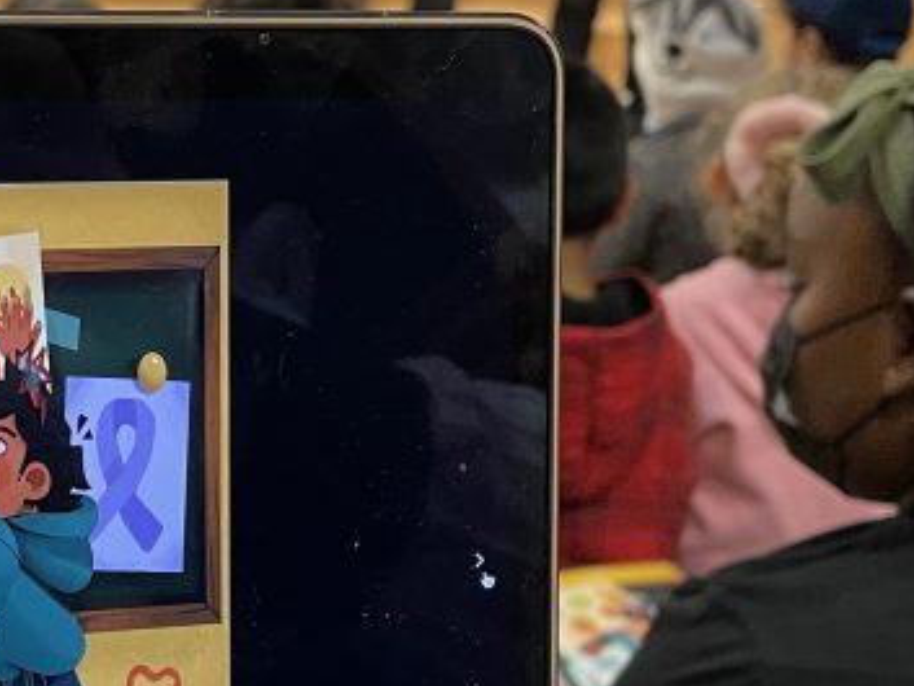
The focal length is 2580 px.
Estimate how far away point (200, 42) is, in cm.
60.8
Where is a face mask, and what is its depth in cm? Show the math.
Pixel: (778, 394)
Edge pixels: (791, 306), (822, 482)
Span in the image = sqrt((822 - 791)**2 + (482 - 306)**2) = 179 px
Actual span ~ 7.7 cm
Distance = focal length * actual span / span in the image = 2580 * 7.7 / 179 = 111.0 cm
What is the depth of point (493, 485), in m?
0.64
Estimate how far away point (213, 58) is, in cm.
61.1
